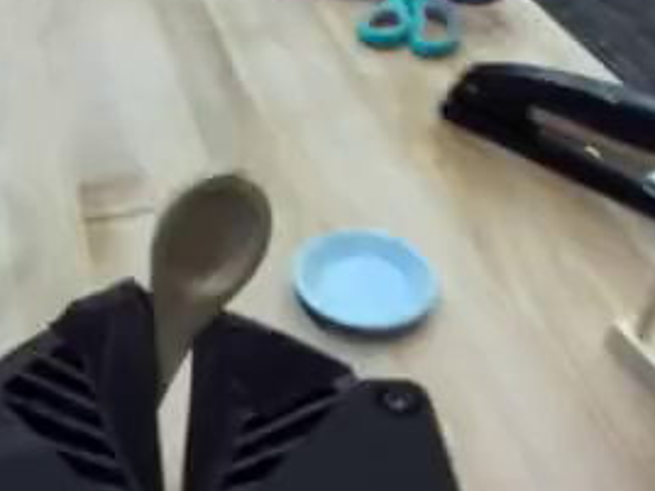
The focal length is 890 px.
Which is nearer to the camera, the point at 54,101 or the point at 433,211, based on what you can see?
the point at 433,211

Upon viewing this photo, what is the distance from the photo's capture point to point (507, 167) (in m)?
0.62

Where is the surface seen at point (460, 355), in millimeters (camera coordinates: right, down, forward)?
(67, 58, 485)

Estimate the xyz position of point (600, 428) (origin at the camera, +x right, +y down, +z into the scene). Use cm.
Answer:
(12.8, 8.8, 45.7)

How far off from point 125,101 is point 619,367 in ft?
1.23

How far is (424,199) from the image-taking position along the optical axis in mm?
585

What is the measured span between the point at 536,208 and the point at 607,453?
182 mm

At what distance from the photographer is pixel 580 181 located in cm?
60.7

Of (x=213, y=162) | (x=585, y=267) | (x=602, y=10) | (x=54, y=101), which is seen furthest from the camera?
(x=602, y=10)

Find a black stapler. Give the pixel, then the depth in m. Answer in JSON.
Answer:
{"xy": [590, 142], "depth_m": 0.601}

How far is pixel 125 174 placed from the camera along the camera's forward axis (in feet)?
1.90

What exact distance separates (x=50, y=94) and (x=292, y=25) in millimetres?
212

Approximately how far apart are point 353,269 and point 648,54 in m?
2.29

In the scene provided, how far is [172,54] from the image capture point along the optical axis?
70.3 centimetres

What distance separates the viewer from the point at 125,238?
0.53m

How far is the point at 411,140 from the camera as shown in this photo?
63.1cm

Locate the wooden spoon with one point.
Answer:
(199, 267)

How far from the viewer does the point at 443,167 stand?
0.61 meters

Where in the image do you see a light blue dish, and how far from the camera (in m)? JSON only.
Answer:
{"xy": [365, 284], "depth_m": 0.514}

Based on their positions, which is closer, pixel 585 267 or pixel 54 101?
pixel 585 267
